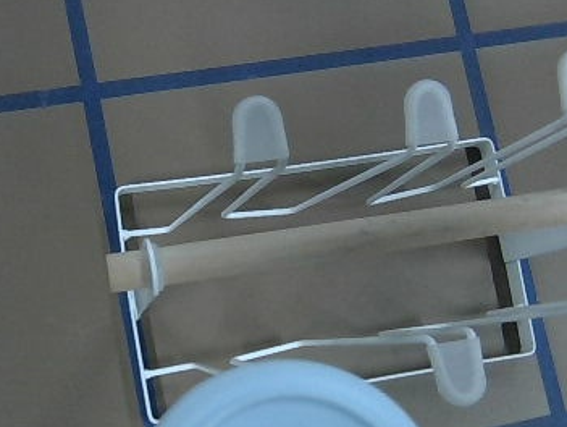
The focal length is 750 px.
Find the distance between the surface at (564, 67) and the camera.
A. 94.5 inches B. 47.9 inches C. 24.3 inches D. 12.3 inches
D.
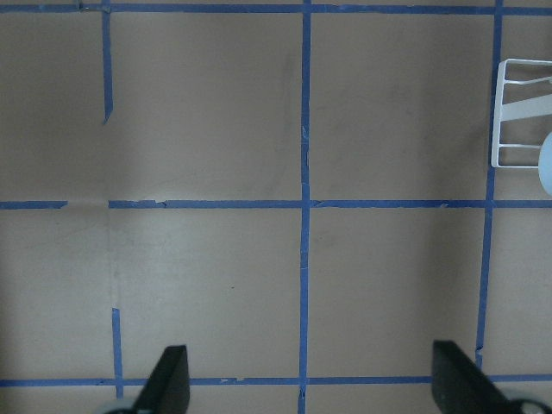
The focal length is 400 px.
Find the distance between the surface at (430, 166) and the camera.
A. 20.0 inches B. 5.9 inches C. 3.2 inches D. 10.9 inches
A.
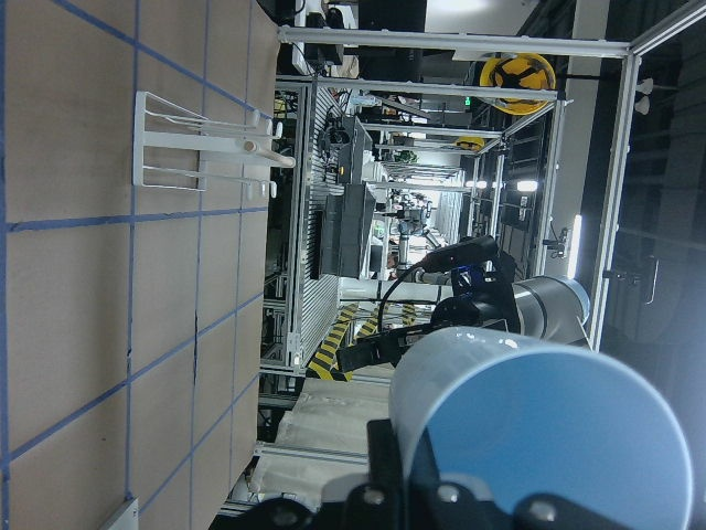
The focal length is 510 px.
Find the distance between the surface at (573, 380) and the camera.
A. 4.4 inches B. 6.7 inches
B.
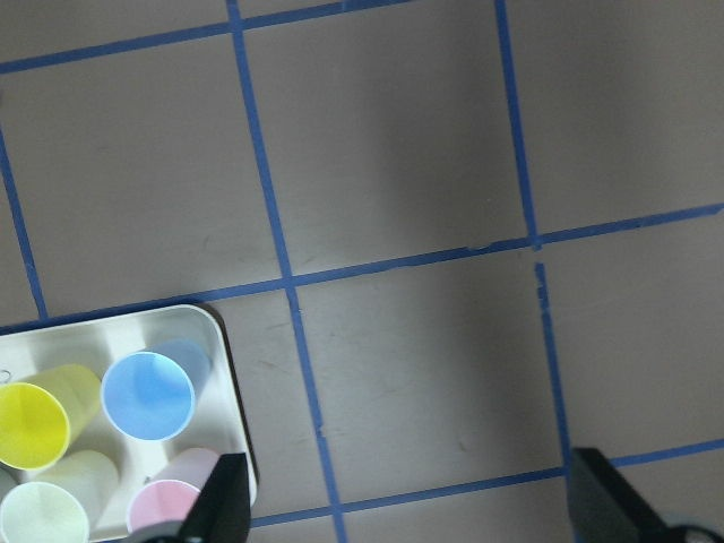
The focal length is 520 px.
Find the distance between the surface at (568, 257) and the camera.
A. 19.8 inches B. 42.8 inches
A.
